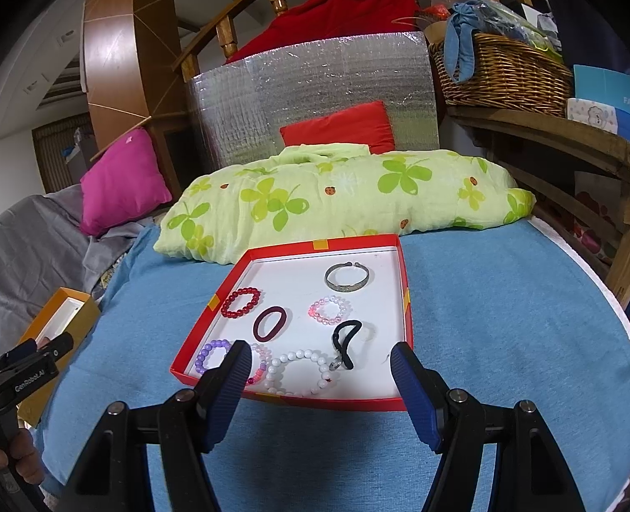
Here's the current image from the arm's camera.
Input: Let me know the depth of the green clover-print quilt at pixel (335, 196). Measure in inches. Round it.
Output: about 18 in
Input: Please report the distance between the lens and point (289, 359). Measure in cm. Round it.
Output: about 26 cm
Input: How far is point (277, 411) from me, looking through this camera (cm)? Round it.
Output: about 21 cm
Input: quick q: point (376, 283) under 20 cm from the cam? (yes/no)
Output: no
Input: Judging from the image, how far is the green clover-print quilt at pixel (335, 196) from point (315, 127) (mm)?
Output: about 580 mm
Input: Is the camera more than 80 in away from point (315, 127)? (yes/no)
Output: no
